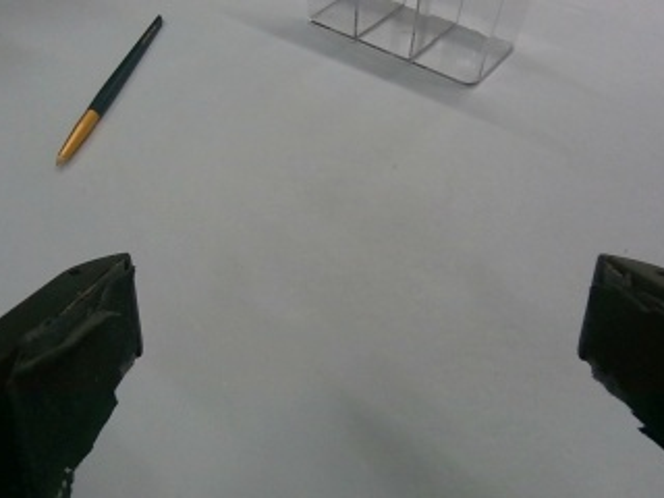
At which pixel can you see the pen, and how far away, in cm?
[108, 92], 25.2 cm

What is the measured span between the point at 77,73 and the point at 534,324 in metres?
0.289

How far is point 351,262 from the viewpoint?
191 mm

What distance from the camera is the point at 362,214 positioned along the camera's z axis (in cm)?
20.6

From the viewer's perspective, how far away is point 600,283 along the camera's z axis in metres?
0.084

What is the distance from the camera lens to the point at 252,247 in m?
0.195

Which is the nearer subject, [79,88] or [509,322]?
[509,322]

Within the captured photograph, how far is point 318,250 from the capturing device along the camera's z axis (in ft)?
0.639

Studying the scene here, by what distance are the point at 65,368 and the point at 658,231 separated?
0.229m

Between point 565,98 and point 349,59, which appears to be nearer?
point 565,98

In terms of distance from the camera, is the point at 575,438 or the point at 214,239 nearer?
the point at 575,438

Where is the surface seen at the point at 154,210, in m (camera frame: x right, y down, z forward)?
(-0.083, -0.018, 0.207)

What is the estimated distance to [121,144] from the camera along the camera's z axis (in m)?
0.234

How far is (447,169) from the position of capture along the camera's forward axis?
0.224 meters

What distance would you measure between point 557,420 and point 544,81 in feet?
0.650

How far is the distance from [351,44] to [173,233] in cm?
17.5

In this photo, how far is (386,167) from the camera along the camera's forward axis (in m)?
0.224

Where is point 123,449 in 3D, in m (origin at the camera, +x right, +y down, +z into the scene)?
(-0.070, 0.067, 0.146)

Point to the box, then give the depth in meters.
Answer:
(426, 32), 0.256 meters
